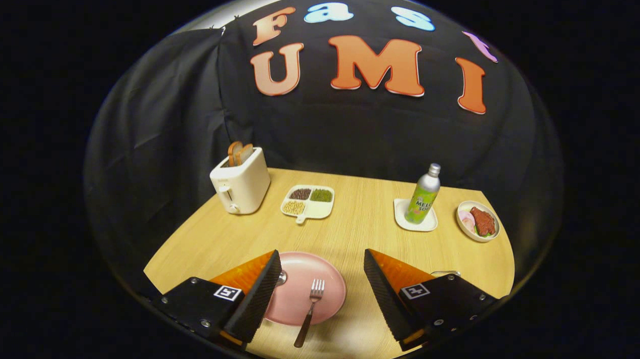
The distance from the fork near (310, 308) to the green bottle near (424, 195) is 39.0 cm.
The distance from the white toaster near (241, 186) to the small white square dish near (427, 224) is 55.0 cm.
The distance from the pink plate near (327, 285) to the wooden table near (358, 223) is 22.4 cm.
The distance from the spot at (246, 258) to the divided white tray near (319, 209) is 26.5 cm.
The distance from the spot at (288, 162) to the spot at (394, 202) is 58.0 cm.
The distance from the spot at (447, 126) to the spot at (453, 121) is 3.9 cm.
The wooden table near (358, 223) appears at a camera distance of 44.5 cm.
